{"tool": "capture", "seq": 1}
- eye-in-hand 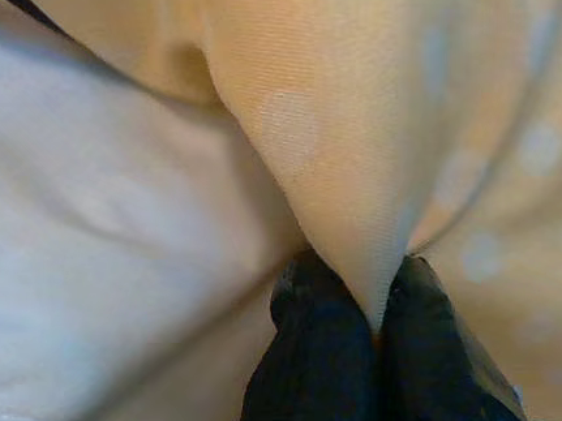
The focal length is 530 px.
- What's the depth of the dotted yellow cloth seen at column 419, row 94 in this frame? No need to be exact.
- Around 0.07 m.
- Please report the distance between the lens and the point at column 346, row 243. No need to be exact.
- Around 0.07 m.
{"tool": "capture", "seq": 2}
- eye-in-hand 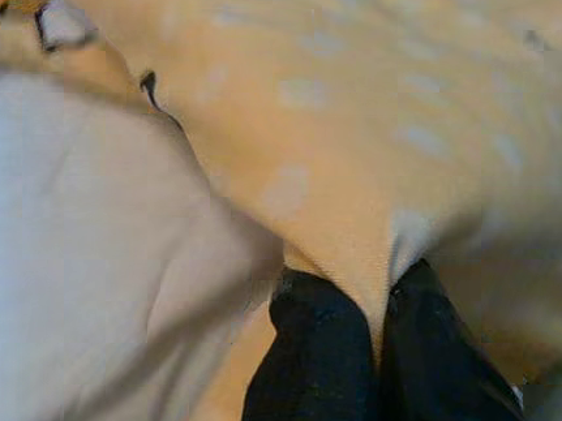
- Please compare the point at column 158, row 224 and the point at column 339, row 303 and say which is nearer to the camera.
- The point at column 339, row 303.
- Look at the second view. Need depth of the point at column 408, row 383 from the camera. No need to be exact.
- Around 0.06 m.
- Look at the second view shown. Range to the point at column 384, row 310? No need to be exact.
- Around 0.07 m.
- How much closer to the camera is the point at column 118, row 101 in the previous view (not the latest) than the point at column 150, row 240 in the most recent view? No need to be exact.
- 0.20 m.
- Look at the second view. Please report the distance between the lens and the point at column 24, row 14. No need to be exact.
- Around 0.39 m.
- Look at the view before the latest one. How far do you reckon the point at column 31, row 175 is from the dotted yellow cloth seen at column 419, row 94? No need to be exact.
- Around 0.06 m.
